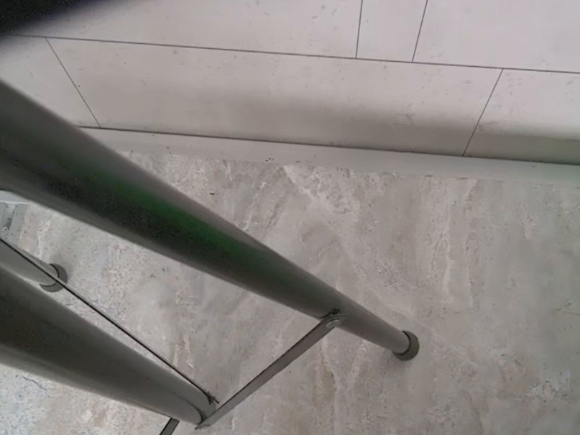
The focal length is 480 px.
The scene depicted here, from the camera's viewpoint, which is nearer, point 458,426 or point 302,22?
point 458,426

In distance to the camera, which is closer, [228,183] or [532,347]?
[532,347]

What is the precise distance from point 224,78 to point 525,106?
227mm

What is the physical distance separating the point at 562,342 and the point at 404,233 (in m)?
0.127

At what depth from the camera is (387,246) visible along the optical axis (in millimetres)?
340

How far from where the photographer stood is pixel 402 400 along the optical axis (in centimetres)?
29.9

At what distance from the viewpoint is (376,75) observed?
363mm

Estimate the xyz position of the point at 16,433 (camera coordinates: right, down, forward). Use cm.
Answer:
(-17.3, 13.0, 30.7)

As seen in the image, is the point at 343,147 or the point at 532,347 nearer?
the point at 532,347

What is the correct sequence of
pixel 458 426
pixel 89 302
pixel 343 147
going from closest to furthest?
pixel 458 426 → pixel 89 302 → pixel 343 147

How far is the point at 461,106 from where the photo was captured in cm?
37.4

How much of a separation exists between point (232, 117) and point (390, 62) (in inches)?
4.98

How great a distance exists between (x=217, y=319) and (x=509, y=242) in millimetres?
212

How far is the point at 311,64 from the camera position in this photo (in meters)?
0.364

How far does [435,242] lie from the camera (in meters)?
0.339

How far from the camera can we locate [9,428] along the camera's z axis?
1.014 feet

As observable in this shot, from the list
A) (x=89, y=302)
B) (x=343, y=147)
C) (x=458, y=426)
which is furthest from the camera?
(x=343, y=147)

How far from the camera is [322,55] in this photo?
0.356 m

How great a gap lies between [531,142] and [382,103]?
0.393 ft

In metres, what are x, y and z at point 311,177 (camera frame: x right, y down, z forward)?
(0.017, -0.025, 0.364)

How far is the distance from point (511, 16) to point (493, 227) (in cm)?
12.9

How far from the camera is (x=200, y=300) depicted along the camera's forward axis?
333 millimetres

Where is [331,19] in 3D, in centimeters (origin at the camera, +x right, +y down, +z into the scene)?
(2.9, -12.0, 33.2)
